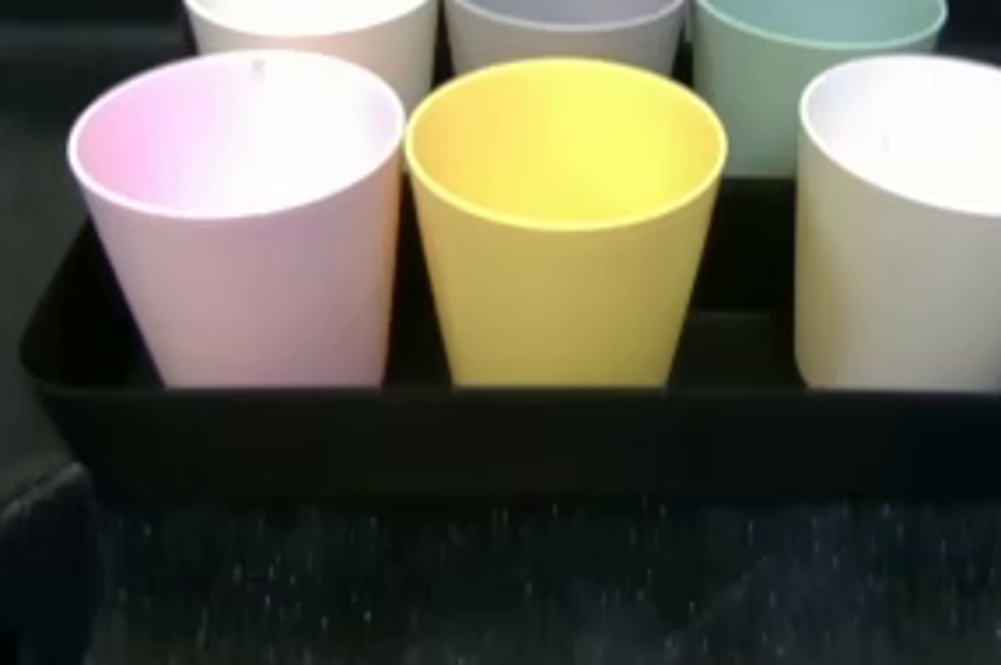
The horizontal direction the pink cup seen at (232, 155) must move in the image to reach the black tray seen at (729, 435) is right.
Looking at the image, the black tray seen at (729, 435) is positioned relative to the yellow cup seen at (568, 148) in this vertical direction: down.
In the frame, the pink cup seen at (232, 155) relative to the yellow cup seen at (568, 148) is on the left.
